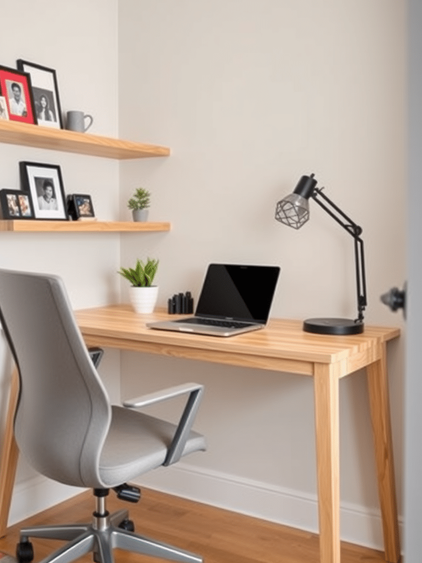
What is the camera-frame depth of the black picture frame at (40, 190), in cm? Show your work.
Opposite edges: (38, 162), (47, 219)
Real size across the view ≈ 22.3 cm
Size in the image = sqrt((47 - 38)^2 + (219 - 162)^2) = 58 px
Focal length ≈ 680 px
Distance from the camera = focal length * real size / size in the image = 680 * 22.3 / 58 = 261.4 cm
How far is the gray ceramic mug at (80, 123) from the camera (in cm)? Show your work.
Opposite edges: (66, 121), (93, 121)
Real size across the view ≈ 10.7 cm
Size in the image = 93 - 66 = 27 px
Distance from the camera = focal length * real size / size in the image = 680 * 10.7 / 27 = 269.5 cm
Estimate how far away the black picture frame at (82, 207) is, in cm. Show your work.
Opposite edges: (67, 207), (93, 207)
Real size across the view ≈ 10.5 cm
Size in the image = 93 - 67 = 26 px
Distance from the camera = focal length * real size / size in the image = 680 * 10.5 / 26 = 274.6 cm
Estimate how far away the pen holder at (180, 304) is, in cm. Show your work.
Opposite edges: (167, 302), (193, 302)
Real size across the view ≈ 10.5 cm
Size in the image = 193 - 167 = 26 px
Distance from the camera = focal length * real size / size in the image = 680 * 10.5 / 26 = 274.6 cm
